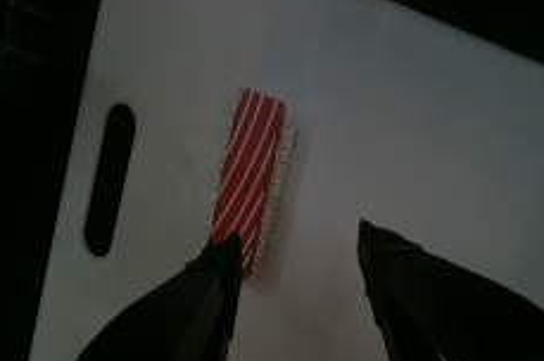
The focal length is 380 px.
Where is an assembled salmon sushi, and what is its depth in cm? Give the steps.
Position in the image: (257, 174)
Opposite edges: (218, 175), (276, 189)
Span in the image = sqrt((276 - 218)^2 + (189 - 175)^2) = 60 px
True span: about 3.2 cm
Depth = focal length * true span / span in the image = 380 * 3.2 / 60 = 20.3 cm
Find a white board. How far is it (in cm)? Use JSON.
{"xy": [428, 112], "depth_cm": 21.2}
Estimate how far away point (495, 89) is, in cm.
20.5
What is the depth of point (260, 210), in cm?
20.0
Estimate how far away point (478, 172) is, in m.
0.209
